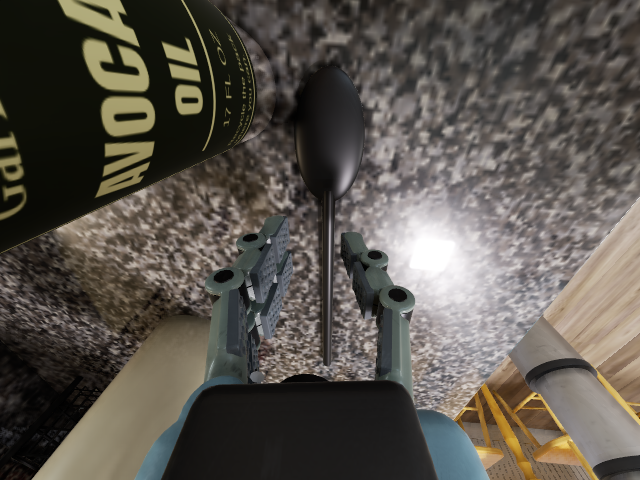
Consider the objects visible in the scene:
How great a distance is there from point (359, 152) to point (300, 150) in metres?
0.038

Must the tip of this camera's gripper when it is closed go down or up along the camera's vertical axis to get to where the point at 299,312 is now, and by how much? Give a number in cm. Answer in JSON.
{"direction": "down", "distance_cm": 6.9}

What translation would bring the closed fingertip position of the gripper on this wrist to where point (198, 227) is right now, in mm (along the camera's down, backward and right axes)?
(-18, -44, -99)

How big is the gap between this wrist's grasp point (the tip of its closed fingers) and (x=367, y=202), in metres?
0.058

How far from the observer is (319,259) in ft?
0.656

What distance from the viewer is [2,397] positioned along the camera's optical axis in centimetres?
30.5

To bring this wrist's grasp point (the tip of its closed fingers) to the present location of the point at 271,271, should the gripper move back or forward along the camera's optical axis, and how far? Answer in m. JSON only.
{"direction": "back", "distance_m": 0.033}

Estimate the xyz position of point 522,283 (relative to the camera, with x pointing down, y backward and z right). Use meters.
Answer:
(0.039, -0.201, 0.179)

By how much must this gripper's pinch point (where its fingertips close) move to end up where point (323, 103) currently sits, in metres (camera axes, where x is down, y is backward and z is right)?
(-0.086, 0.016, 0.005)

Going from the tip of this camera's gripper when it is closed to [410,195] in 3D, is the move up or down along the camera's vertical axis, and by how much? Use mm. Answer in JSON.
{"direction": "up", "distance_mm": 40}

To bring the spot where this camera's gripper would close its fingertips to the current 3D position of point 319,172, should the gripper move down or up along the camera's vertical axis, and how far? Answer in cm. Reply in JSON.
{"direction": "up", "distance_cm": 5.2}

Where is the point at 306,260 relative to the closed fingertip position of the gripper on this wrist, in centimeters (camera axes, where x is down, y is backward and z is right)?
(1.1, -5.6, -0.9)

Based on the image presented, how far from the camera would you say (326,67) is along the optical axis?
0.408 ft

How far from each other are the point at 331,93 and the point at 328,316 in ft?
0.606

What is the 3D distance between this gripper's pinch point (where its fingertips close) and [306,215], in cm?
4.3

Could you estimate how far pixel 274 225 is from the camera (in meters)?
0.128

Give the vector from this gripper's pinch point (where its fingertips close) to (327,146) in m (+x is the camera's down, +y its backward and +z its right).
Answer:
(-0.065, 0.005, 0.008)

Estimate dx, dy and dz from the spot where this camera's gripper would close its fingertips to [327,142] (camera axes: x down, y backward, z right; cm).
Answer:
(-6.7, 0.6, 0.7)

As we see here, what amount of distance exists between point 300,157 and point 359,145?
3.8cm

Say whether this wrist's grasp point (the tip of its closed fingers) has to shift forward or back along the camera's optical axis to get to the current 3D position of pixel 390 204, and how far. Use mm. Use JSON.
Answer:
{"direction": "forward", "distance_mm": 24}
